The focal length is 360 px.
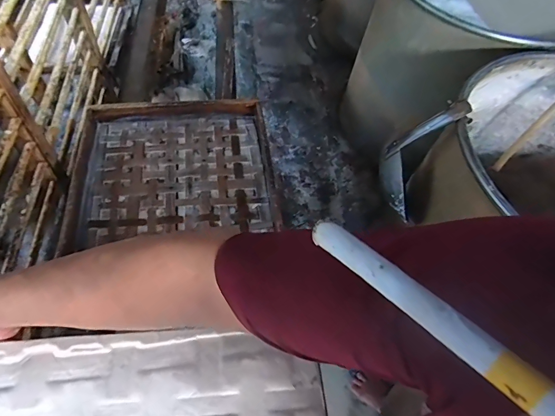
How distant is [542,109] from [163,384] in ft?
4.793

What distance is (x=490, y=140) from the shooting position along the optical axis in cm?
138.7

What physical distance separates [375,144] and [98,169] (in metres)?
1.113

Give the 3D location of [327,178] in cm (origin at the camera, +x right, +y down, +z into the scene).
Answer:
(23.6, -14.9, 176.1)

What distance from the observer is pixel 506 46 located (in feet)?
3.673

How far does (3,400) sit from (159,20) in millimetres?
1607

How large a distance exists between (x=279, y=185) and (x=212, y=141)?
25.75 inches

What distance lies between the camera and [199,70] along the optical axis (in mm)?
1955

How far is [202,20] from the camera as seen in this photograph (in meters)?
2.154

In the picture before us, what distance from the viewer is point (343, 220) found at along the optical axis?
166.5 cm

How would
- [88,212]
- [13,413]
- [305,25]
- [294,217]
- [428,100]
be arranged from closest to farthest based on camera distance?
[13,413] → [88,212] → [428,100] → [294,217] → [305,25]

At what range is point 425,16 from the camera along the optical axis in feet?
3.873

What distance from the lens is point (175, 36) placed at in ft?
6.944

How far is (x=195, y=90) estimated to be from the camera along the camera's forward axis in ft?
6.136

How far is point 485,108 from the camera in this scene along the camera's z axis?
4.143 feet

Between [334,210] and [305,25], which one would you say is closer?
[334,210]

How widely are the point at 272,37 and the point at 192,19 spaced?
19.79 inches

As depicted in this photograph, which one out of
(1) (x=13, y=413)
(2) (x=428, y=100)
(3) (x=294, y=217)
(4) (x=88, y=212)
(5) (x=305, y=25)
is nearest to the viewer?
(1) (x=13, y=413)

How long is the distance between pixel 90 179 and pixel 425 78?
1.157 meters

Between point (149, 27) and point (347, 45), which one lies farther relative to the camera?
point (347, 45)

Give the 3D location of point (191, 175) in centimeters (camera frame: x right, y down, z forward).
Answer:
(-24.6, -9.4, 102.0)

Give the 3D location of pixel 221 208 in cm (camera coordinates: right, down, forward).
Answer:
(-15.4, -0.2, 98.2)

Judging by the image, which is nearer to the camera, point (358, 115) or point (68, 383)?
point (68, 383)
